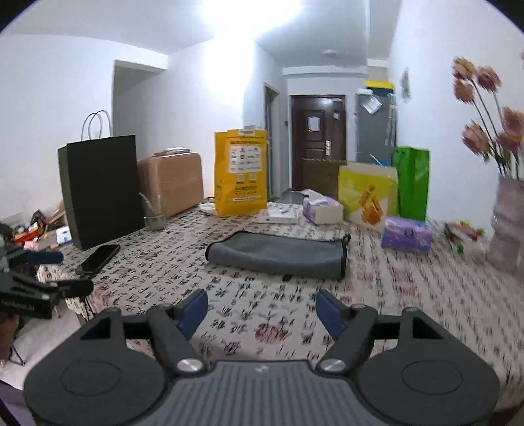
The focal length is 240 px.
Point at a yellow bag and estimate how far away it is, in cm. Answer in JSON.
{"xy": [241, 167], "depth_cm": 79.7}
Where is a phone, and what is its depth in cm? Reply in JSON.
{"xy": [104, 253], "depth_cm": 54.8}
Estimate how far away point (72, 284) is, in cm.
17.4
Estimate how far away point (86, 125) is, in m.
2.071
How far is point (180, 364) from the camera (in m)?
0.055
